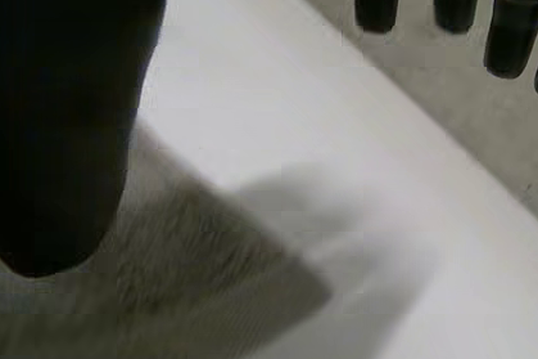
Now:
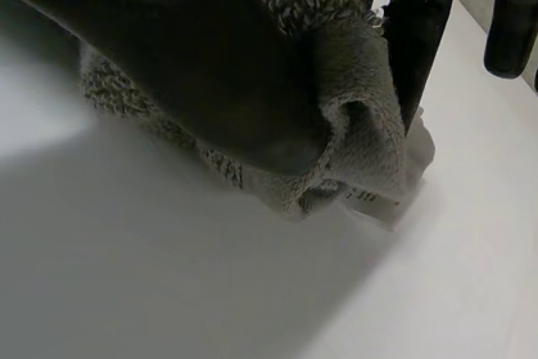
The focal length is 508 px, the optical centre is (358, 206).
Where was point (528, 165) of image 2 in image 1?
out of view
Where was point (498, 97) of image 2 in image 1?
[534, 281]
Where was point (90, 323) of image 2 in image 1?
out of view
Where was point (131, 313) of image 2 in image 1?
out of view
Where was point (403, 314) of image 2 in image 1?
out of view
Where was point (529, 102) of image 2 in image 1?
out of view
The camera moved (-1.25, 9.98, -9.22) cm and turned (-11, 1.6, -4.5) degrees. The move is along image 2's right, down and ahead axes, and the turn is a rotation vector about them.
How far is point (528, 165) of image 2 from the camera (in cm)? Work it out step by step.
Same point in image 1: out of view, so can't triangulate
Estimated depth ~ 44.4 cm
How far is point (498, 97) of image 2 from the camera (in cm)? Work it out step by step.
Same point in image 1: (534, 281)
Lens distortion: small
With the camera's turn undone = (534, 281) rotated by (11, -1.6, 4.5) degrees = (514, 195)
Disparity in y = 195 - 97 = 98 px
Pixels from centre = 195 - 206 = -11 px
Depth = (focal length * move down - pixels from centre * move ahead) / disparity = (508 * 9.98 - (-11) * (-9.22)) / 98 = (5069.84 - 101.42) / 98 = 4968.42 / 98 = 50.7 cm
